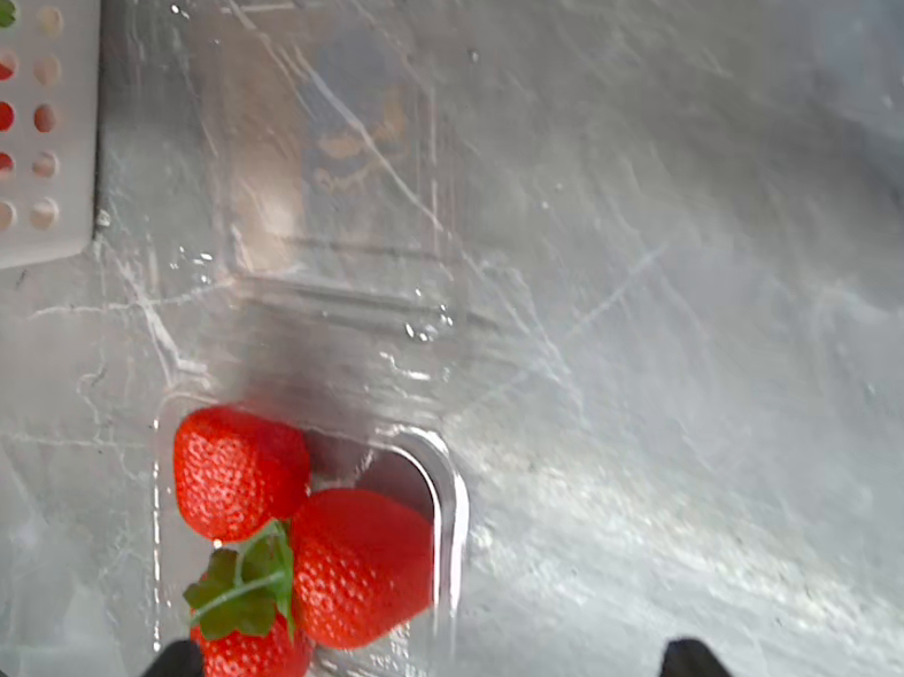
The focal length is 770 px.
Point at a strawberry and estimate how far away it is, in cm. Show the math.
Pixel: (239, 457)
Opposite edges: (174, 473), (309, 473)
Apparent size = 309 - 174 = 135 px
Real size ≈ 3.7 cm
Depth = focal length × real size / apparent size = 770 × 3.7 / 135 = 21.1 cm
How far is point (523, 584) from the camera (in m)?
0.209
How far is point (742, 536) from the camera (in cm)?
18.0
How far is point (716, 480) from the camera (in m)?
0.182
